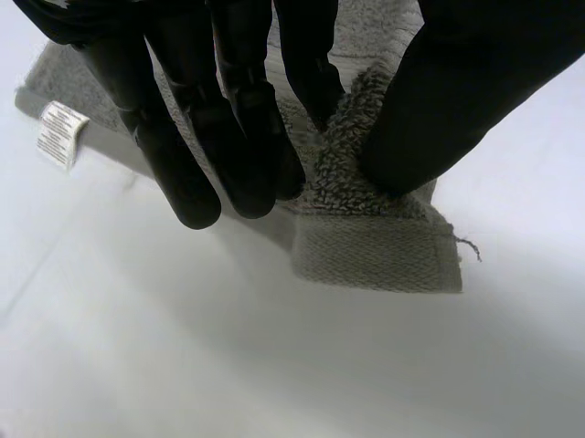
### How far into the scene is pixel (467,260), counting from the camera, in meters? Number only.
0.188

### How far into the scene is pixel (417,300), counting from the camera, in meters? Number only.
0.186

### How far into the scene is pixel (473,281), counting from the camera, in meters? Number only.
0.185

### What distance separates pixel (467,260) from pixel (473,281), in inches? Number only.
0.4

